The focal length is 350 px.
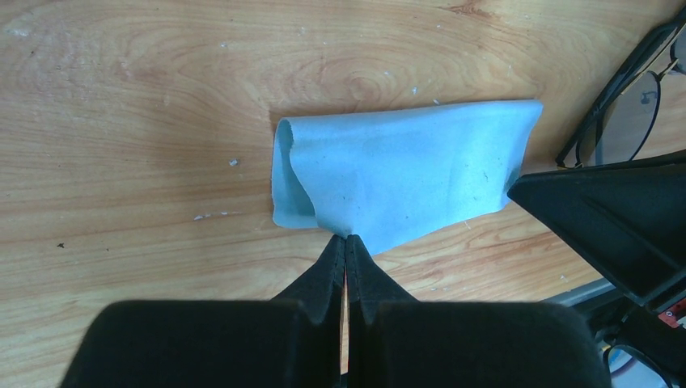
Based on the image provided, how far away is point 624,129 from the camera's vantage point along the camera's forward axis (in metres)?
0.21

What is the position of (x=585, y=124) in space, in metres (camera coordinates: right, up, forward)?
(0.146, 0.046, 0.214)

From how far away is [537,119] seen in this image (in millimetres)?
192

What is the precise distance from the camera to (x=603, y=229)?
176 millimetres

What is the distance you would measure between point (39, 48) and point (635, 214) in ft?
0.79

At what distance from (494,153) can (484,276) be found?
91 mm

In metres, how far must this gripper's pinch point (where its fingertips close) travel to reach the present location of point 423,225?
0.06

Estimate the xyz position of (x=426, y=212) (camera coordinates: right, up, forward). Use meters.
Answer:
(0.041, -0.008, 0.184)

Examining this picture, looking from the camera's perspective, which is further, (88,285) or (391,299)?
(88,285)

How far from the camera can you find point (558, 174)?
0.19m

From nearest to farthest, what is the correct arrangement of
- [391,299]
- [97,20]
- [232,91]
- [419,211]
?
[391,299]
[97,20]
[232,91]
[419,211]

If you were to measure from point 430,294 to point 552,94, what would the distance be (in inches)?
5.40

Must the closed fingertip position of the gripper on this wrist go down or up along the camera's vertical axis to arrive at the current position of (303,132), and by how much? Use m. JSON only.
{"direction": "up", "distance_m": 0.043}

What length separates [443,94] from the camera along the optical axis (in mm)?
164

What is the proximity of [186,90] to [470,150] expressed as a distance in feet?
0.44

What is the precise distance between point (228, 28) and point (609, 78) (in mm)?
222

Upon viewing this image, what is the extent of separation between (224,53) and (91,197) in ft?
0.22

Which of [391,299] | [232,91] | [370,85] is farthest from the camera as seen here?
[370,85]

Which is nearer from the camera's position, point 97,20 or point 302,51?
point 97,20

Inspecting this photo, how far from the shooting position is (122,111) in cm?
11.2

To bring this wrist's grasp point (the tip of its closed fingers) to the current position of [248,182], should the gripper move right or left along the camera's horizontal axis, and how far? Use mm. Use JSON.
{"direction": "left", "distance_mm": 40}

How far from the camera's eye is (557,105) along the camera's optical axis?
201mm

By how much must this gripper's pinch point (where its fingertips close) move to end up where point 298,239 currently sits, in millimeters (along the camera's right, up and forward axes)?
(-23, -1, 11)

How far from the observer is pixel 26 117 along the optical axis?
0.337 ft

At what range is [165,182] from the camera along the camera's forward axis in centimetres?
12.6

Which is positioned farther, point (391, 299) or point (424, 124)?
point (424, 124)

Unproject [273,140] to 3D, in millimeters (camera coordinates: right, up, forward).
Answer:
(-30, 23, 137)
